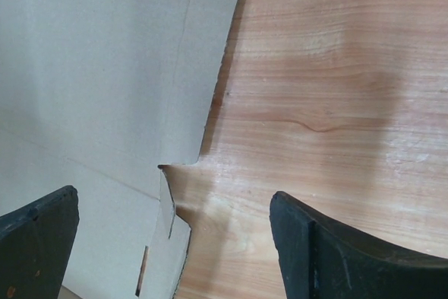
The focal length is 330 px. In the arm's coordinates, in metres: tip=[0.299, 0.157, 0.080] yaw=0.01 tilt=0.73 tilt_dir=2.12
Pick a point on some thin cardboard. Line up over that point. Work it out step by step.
Thin cardboard: at (88, 50)
Going straight down, the gripper lands at: (222, 157)
Error right in the image ≈ -0.100 m
Error up in the image ≈ 0.068 m
Image right, in the arm's axes = (cos(yaw), sin(yaw)) = (cos(0.01), sin(0.01)) = (1.000, 0.010)
Image up, in the arm's axes = (-sin(yaw), cos(yaw)) = (-0.010, 1.000)
Move = error right × image right + error up × image up = -0.100 × (1.000, 0.010) + 0.068 × (-0.010, 1.000) = (-0.101, 0.067) m
New position = tip + move = (0.299, 0.157) + (-0.101, 0.067) = (0.198, 0.224) m
Length of the move = √((-0.101)² + 0.067²) = 0.121 m
Lined up already (within 0.02 m)? 0.121 ≥ 0.02, so no
